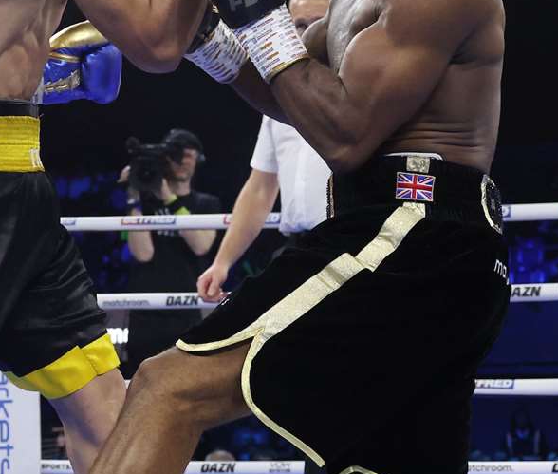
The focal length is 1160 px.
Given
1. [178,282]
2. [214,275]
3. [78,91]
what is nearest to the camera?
[78,91]

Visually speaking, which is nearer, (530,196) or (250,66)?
(250,66)

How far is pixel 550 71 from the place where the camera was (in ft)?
34.3

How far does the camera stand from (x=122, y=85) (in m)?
10.8

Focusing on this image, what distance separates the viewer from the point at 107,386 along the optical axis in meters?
2.00

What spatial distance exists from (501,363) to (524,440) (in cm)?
131

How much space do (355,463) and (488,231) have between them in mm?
413

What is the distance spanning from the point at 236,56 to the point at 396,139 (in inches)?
13.9

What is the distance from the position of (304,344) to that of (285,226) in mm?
1852

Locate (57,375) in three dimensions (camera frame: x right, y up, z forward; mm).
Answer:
(-379, -237, 1968)

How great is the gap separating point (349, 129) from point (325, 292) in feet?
0.84

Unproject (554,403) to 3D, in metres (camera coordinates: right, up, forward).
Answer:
(2.42, -1.46, 10.49)

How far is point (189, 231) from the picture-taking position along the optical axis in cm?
448

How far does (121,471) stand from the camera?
1.61 metres

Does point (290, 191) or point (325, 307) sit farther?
point (290, 191)

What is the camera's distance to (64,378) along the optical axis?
1970mm

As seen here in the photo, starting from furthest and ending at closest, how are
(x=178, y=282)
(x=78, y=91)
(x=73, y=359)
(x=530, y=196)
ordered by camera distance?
(x=530, y=196) > (x=178, y=282) > (x=78, y=91) > (x=73, y=359)

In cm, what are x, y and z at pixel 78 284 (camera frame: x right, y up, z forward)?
(-35, -8, 201)

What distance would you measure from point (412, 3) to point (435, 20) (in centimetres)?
4

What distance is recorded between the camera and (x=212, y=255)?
5949 mm

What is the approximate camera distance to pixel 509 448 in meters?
9.51

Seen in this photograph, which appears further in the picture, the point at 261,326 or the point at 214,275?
the point at 214,275

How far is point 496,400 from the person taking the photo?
10.6m
